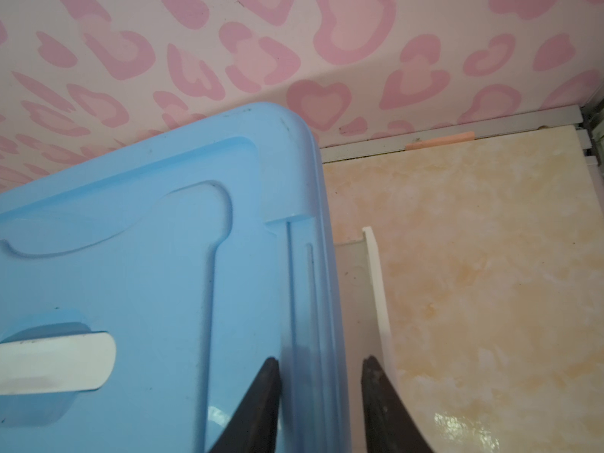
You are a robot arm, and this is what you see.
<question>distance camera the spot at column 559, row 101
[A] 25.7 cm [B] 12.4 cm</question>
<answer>A</answer>
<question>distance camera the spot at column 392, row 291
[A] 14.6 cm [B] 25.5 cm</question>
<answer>B</answer>
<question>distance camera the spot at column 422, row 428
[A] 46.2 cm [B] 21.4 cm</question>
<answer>B</answer>
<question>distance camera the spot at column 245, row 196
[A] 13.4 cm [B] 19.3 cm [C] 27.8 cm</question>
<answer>A</answer>
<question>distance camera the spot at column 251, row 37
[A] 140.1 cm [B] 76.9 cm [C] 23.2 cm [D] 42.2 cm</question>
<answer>C</answer>
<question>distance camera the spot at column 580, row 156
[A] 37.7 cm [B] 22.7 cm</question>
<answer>B</answer>
